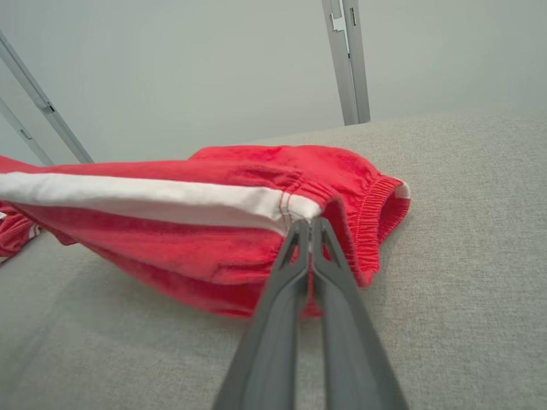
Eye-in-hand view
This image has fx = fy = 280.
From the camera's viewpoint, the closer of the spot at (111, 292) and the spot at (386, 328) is the spot at (386, 328).
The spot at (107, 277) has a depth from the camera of 30.3 cm.
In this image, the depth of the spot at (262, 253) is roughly 11.9 cm.
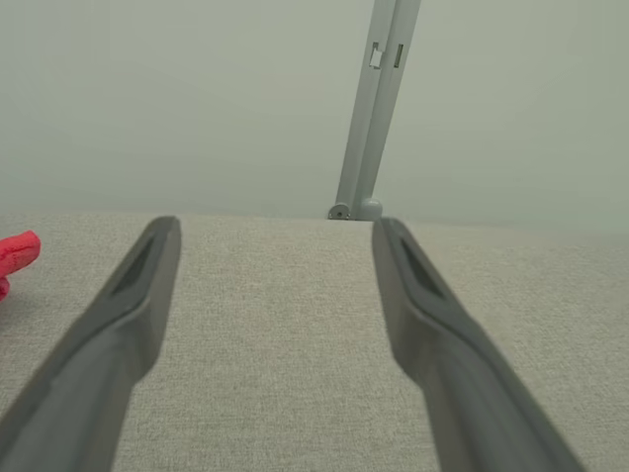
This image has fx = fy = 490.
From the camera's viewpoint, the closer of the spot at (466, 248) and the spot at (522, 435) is the spot at (522, 435).
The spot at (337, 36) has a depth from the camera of 67.7 cm.
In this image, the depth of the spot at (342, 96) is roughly 72.4 cm.
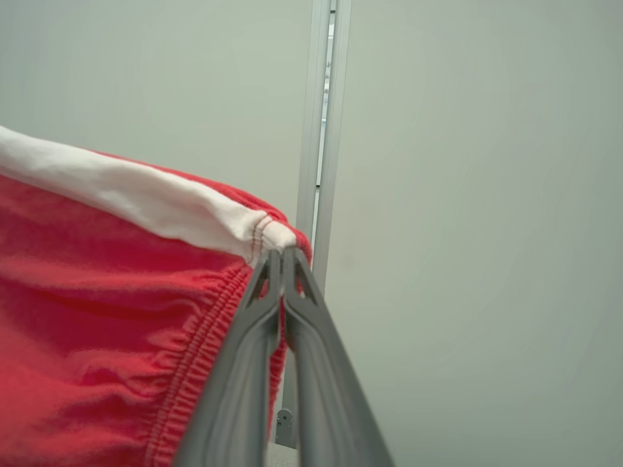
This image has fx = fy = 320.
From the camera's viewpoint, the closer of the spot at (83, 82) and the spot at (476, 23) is the spot at (476, 23).
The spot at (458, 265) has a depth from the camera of 66.1 cm.
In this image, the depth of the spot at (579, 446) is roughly 64.9 cm.
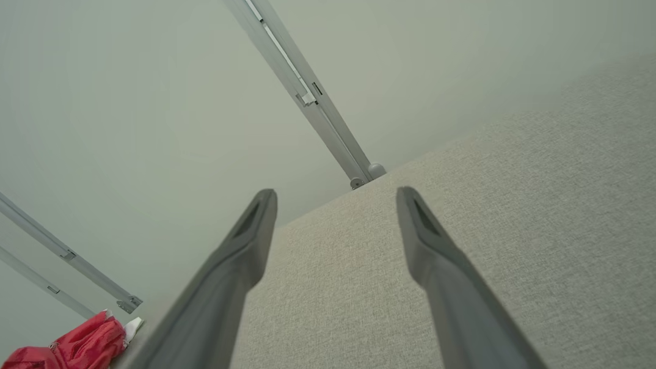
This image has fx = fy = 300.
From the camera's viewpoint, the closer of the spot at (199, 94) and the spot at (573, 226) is the spot at (573, 226).
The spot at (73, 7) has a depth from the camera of 62.6 cm.
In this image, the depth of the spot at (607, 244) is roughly 21.3 cm.
